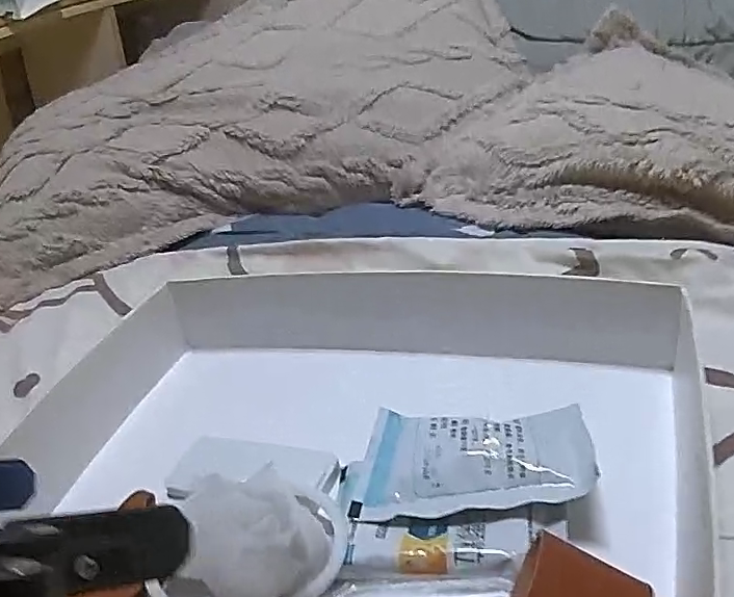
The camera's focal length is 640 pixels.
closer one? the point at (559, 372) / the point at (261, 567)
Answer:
The point at (261, 567) is the nearer one.
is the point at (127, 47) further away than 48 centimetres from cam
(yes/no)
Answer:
Yes.
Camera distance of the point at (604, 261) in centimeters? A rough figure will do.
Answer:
Looks like 39 centimetres.
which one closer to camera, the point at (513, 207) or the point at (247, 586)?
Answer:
the point at (247, 586)
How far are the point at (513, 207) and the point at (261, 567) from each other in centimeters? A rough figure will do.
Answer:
Somewhere around 37 centimetres.
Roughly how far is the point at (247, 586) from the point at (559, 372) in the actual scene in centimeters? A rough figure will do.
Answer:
approx 20 centimetres
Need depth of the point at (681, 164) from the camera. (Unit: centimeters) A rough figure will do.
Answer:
That's 41 centimetres.
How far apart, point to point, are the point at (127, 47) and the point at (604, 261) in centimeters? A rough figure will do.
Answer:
Looks like 100 centimetres.
